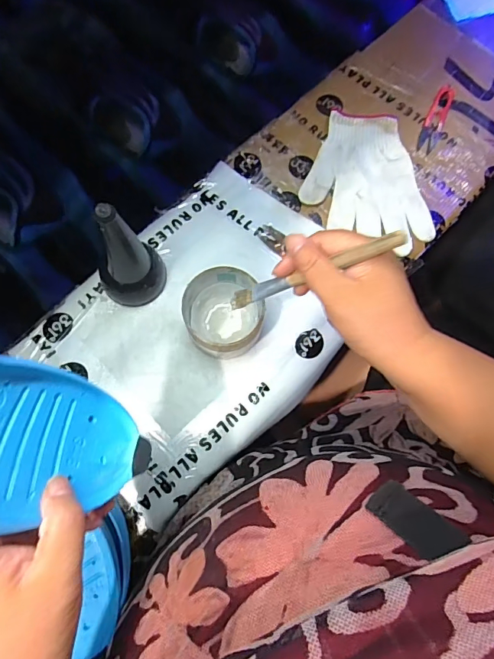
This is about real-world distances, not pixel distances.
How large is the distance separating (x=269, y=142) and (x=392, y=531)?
459mm

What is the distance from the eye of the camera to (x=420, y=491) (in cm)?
29.2

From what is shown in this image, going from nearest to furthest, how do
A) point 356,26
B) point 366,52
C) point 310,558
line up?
point 310,558 < point 366,52 < point 356,26

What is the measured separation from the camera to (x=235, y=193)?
1.726 feet

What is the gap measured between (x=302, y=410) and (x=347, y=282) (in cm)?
46.6

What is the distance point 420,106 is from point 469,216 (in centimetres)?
21.6

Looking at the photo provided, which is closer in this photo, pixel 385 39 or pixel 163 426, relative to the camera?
pixel 163 426

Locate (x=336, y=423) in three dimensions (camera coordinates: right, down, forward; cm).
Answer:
(10.4, 10.8, 50.9)

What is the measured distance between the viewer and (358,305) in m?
0.301

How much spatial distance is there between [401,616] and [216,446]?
10.90 inches

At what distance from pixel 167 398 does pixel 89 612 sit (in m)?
0.195

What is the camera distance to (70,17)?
0.656m

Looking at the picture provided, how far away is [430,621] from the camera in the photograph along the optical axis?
0.588 ft

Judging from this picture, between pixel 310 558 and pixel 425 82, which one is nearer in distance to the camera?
pixel 310 558

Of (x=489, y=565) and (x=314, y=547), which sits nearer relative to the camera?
(x=489, y=565)

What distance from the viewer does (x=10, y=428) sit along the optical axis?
241 mm

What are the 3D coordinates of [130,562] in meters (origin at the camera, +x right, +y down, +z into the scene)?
(-0.107, 0.214, 0.406)

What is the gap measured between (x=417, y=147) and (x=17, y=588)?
590 millimetres

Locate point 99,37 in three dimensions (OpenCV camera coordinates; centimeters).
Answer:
(-20.9, -41.4, 62.5)

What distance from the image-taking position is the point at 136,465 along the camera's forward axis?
0.299m

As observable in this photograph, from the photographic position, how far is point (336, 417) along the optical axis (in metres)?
0.514

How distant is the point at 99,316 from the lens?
18.84 inches

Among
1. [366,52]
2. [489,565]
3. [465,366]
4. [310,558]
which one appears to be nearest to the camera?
[489,565]
